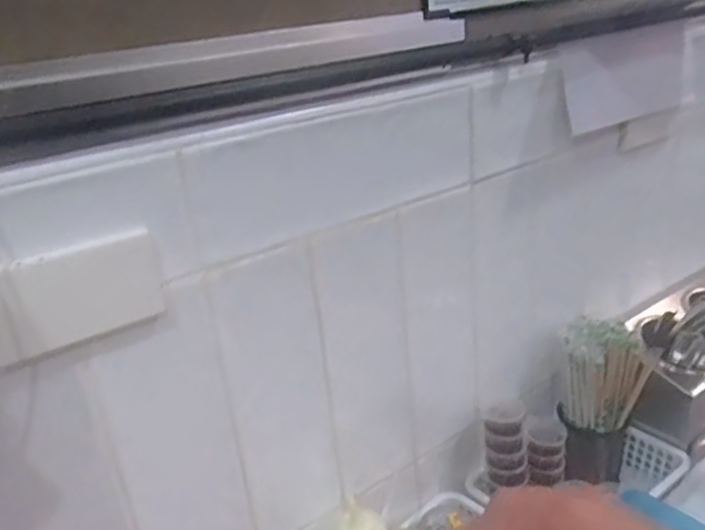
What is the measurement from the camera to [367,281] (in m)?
0.639

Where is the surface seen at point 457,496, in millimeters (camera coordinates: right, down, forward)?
(128, 282, 788)

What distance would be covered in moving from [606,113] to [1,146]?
0.649m

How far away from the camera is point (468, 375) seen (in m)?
0.769

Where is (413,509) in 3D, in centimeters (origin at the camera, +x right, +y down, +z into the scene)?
(7.2, 28.9, 76.6)

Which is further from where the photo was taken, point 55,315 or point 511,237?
point 511,237

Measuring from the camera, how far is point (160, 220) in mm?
491

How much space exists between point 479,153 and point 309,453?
1.160 ft

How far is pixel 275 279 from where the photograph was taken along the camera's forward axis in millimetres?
576

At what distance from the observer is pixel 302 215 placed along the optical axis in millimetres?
571

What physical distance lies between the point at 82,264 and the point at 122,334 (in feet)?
0.222

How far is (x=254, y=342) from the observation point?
0.587 m

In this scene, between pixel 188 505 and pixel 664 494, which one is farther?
pixel 664 494

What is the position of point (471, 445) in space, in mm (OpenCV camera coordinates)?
(148, 226, 808)

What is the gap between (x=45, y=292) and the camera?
0.450 metres

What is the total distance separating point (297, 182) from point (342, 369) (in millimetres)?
204

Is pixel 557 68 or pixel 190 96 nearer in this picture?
pixel 190 96

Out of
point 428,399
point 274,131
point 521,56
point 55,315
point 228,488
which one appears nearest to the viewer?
point 55,315

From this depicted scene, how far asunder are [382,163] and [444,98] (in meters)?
0.086

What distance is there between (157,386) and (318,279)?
172mm

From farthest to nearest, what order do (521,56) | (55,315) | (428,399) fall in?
1. (428,399)
2. (521,56)
3. (55,315)

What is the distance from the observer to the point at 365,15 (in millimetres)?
575

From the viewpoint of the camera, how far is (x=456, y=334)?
0.737 meters
